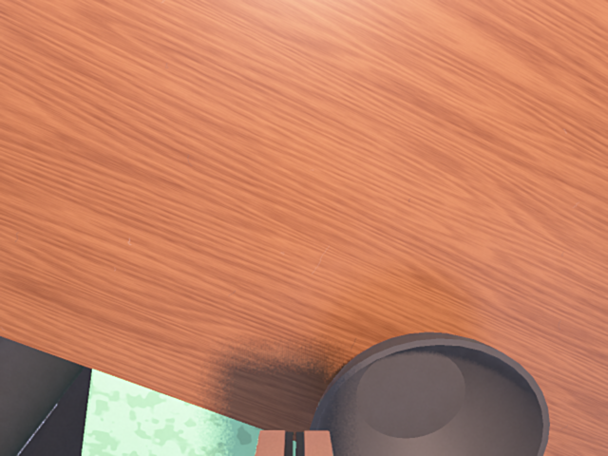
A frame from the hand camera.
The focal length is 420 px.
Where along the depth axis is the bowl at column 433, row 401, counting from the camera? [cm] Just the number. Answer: 22.5
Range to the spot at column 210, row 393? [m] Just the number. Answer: 0.226
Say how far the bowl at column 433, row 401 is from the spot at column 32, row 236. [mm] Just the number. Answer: 219
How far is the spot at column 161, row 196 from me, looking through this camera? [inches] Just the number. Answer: 7.6
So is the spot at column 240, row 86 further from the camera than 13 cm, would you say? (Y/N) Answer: Y.
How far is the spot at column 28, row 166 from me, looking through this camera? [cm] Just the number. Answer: 18.7
